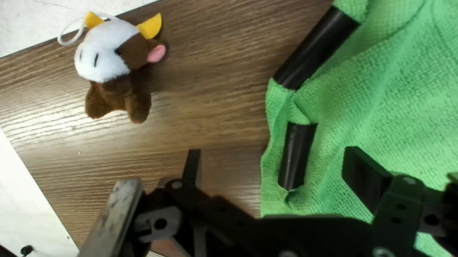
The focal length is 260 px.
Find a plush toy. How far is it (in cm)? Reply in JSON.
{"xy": [120, 45], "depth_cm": 15.5}
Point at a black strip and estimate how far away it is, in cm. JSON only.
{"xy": [336, 26], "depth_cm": 13.8}
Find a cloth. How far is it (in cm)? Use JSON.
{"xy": [377, 97], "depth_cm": 15.1}
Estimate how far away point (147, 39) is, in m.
0.167
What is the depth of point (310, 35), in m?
0.145
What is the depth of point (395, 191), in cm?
9.9
